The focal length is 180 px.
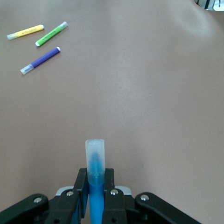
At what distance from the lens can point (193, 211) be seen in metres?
0.28

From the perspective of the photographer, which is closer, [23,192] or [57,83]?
[23,192]

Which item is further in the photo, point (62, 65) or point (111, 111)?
point (62, 65)

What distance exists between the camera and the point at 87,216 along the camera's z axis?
266mm

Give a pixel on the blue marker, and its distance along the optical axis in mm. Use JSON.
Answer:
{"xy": [95, 160], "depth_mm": 145}

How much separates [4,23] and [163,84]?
2.217ft

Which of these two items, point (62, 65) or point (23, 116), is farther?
point (62, 65)

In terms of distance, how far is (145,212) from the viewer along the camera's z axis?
0.10 meters

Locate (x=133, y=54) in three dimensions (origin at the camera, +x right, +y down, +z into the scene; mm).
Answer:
(57, -155, 491)

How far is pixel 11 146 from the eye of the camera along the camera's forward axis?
39.1 centimetres

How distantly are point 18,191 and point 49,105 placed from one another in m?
0.20

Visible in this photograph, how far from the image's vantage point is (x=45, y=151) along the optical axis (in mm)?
372

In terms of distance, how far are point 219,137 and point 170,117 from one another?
0.308ft

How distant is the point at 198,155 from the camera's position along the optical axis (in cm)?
32.3

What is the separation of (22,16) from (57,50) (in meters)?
0.33

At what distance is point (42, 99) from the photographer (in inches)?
17.80

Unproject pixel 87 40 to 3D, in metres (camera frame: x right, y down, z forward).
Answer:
(-0.075, -0.223, 0.557)

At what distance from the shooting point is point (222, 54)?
44.2cm
